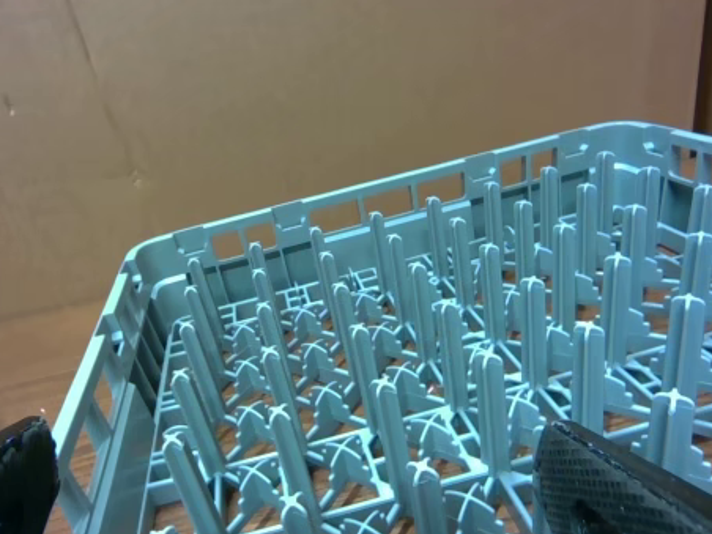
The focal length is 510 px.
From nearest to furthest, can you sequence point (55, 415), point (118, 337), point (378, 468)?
point (378, 468), point (118, 337), point (55, 415)

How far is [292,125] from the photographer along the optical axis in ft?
1.852

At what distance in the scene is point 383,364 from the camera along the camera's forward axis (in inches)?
15.85

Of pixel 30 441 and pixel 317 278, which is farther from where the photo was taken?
pixel 317 278

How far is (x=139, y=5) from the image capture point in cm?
48.7

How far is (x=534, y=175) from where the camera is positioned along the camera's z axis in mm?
514

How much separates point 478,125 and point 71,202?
47.8 centimetres

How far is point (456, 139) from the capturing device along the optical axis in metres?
0.603

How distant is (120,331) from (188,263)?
0.404ft

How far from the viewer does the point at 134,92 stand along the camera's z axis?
52.0 centimetres

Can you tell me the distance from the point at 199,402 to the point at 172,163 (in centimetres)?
34.7

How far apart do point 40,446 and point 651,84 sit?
697 millimetres

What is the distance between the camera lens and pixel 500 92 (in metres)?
0.588

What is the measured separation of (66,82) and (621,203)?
0.570 metres

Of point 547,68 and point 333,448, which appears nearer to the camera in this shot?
point 333,448

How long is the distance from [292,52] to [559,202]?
0.306 metres

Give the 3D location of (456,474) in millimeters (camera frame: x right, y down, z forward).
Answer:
(53, 113, 286)

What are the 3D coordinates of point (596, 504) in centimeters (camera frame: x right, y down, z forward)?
(3.6, 3.7, 8.3)

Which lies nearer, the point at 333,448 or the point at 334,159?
the point at 333,448

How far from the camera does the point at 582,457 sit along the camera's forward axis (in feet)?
0.284

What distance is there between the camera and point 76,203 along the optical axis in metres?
0.560

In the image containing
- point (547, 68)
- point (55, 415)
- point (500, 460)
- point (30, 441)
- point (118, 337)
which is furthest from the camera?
point (547, 68)

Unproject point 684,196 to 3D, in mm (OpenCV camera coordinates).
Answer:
(270, -59, 455)
